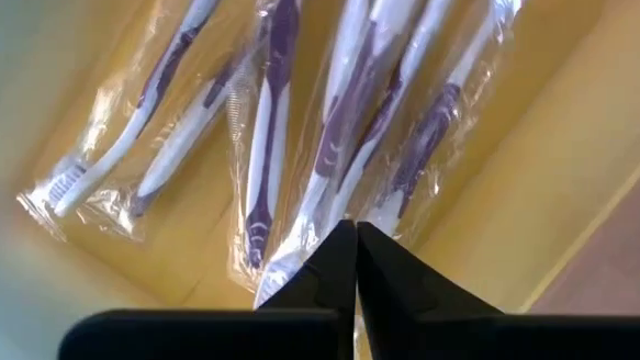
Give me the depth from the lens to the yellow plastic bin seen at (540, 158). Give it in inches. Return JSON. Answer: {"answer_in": 6.1}
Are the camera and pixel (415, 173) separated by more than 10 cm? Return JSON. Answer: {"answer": true}
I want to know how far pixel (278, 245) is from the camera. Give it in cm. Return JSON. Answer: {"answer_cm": 15.0}
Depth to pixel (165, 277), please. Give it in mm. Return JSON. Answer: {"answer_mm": 159}
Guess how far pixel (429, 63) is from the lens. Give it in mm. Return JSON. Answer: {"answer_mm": 141}
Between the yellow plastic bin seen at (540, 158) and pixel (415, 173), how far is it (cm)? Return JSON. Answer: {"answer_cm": 6.0}
